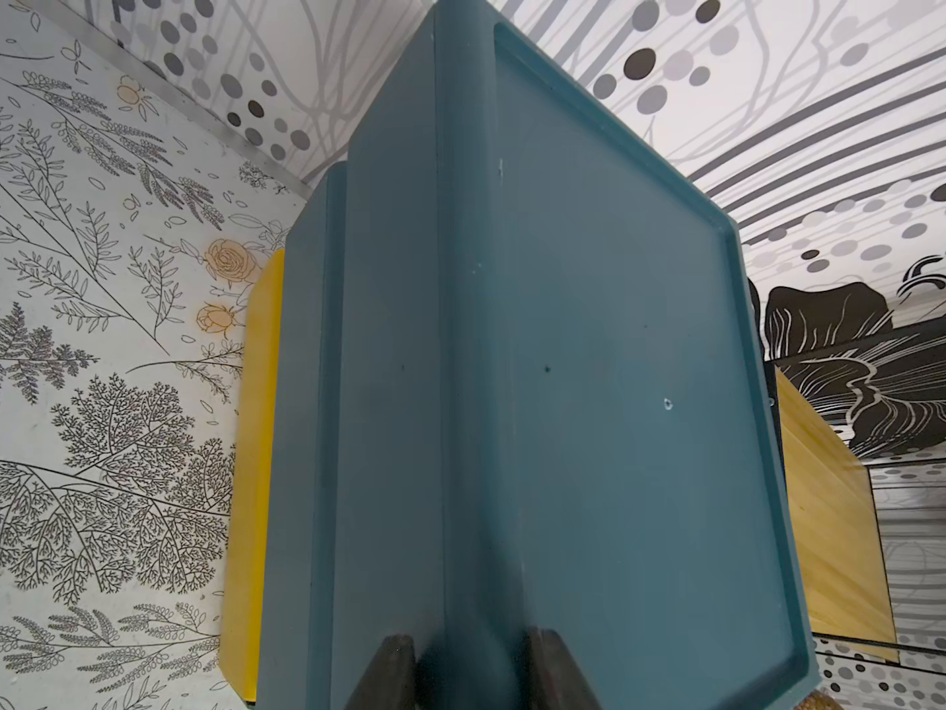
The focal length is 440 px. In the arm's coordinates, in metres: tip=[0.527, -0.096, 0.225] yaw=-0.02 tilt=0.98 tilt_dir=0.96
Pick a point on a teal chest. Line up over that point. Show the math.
Teal chest: at (630, 426)
Spot straight below the gripper: (462, 649)
Offset right in the image ≈ 0.067 m
Offset up in the image ≈ 0.054 m
Image right, in the arm's axes = (cos(yaw), sin(yaw)) = (cos(-0.02), sin(-0.02)) = (1.000, -0.020)
Image up, in the arm's axes = (-sin(yaw), cos(yaw)) = (0.020, 1.000)
Move = offset right × image right + offset up × image up = 0.067 × (1.000, -0.020) + 0.054 × (0.020, 1.000) = (0.068, 0.053) m
Goal = tip + move = (0.527, -0.096) + (0.068, 0.053) = (0.595, -0.043) m
Distance to move = √(0.068² + 0.053²) = 0.086 m
Already lined up (within 0.02 m)? 0.086 ≥ 0.02, so no
